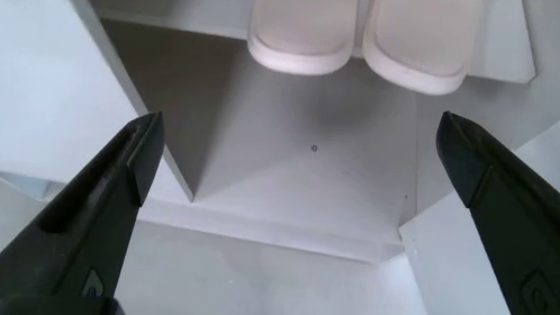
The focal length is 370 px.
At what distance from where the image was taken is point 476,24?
0.267 meters

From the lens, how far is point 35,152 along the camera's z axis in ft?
1.232

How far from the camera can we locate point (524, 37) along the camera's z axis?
10.92 inches

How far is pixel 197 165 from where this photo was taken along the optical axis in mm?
458

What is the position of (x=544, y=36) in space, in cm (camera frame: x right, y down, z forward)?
(19.4, -8.9, 26.4)

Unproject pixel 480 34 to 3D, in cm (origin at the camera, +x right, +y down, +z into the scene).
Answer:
(15.2, -9.3, 27.3)

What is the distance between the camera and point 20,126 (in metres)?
0.318

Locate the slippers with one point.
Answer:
(422,17)

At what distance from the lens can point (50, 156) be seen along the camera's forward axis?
0.382 metres

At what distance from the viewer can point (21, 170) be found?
1.451 feet

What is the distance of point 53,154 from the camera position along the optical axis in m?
0.373
